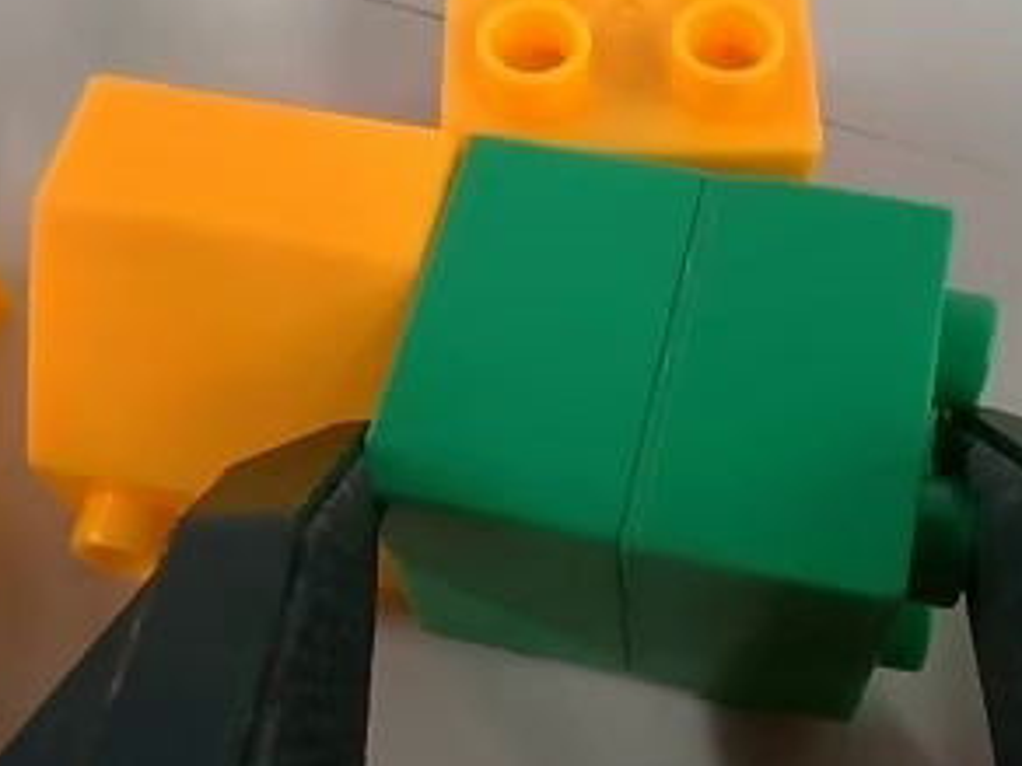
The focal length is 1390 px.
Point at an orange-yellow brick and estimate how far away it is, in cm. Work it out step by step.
Position in the image: (628, 15)
Edge pixels: (449, 17), (806, 17)
Span in pixels = 806 - 449 = 357 px
Real span ≈ 2.9 cm
Depth = focal length * real span / span in pixels = 1390 * 2.9 / 357 = 11.3 cm
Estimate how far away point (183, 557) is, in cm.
7.5
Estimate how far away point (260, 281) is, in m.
0.098
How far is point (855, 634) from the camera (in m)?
0.092
